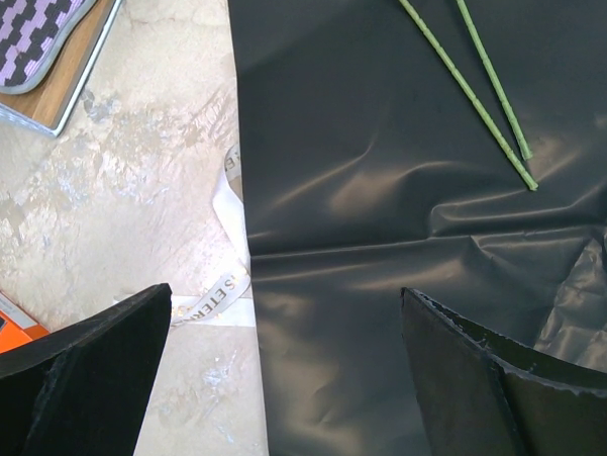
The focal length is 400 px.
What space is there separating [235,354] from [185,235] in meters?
0.116

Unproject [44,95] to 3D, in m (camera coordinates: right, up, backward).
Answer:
(-0.232, 0.119, -0.350)

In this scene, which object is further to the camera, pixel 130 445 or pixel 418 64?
pixel 418 64

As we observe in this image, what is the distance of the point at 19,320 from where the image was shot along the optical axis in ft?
1.165

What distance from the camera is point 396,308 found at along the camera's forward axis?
336 millimetres

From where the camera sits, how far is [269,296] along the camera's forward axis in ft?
1.132

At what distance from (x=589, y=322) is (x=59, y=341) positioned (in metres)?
0.377

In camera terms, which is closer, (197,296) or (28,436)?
(28,436)

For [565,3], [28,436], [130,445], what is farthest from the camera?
[565,3]

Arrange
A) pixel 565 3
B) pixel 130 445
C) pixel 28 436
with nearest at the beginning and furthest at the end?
pixel 28 436
pixel 130 445
pixel 565 3

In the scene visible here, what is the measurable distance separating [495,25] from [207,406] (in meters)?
0.415

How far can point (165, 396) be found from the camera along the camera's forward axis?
360 mm

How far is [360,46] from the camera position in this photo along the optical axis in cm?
33.5

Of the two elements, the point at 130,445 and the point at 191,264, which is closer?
the point at 130,445

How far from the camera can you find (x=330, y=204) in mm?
338

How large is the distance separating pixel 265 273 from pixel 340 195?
94 millimetres

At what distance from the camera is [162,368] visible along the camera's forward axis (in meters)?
0.360

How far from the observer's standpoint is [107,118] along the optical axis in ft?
1.182

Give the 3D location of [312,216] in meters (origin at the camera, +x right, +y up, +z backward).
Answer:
(0.008, 0.010, -0.339)

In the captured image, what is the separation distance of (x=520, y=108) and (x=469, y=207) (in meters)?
0.092

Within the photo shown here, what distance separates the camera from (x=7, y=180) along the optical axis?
1.216 ft

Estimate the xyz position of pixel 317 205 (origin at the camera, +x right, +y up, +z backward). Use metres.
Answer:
(0.012, 0.019, -0.339)

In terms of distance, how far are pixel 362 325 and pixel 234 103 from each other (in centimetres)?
22.3
